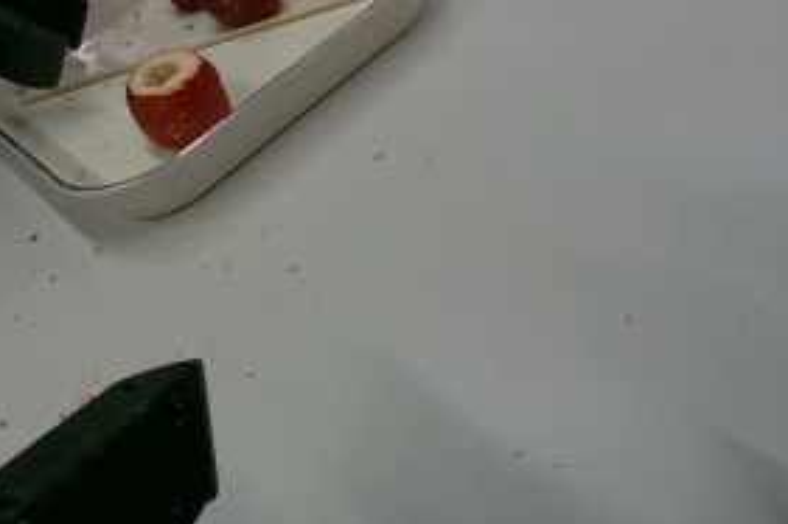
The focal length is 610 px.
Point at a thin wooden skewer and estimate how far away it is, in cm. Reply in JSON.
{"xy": [43, 96], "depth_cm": 24.0}
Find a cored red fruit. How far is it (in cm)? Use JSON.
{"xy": [178, 96], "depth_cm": 18.5}
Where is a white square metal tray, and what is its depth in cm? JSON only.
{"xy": [68, 138], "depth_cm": 22.0}
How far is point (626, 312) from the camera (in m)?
0.133
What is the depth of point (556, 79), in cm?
18.3
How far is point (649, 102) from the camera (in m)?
0.168
